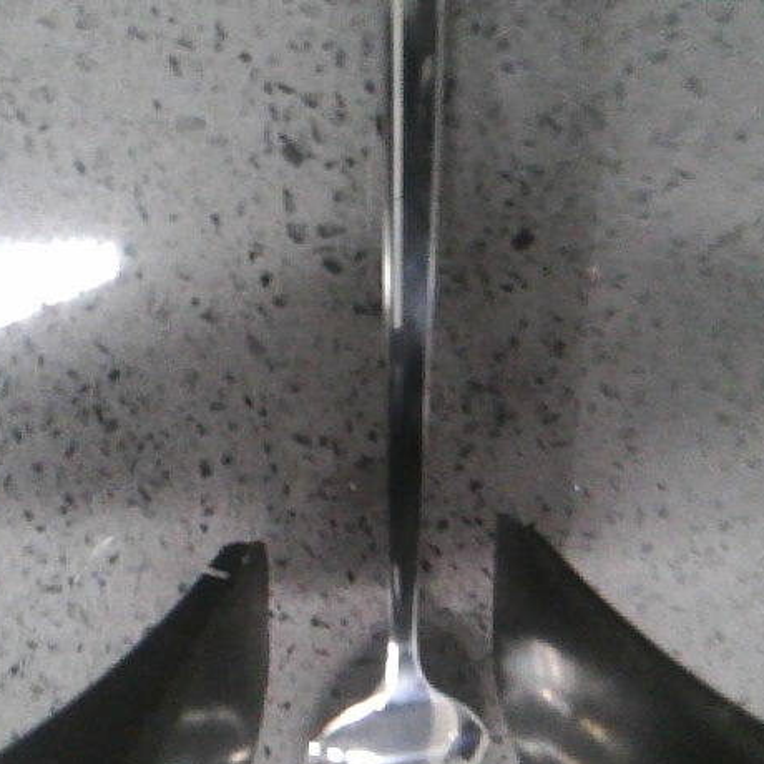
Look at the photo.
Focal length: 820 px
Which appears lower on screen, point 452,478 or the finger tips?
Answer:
the finger tips
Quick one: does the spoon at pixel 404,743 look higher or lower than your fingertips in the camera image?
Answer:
lower
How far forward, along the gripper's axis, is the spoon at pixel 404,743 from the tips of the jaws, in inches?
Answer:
0.6 inches
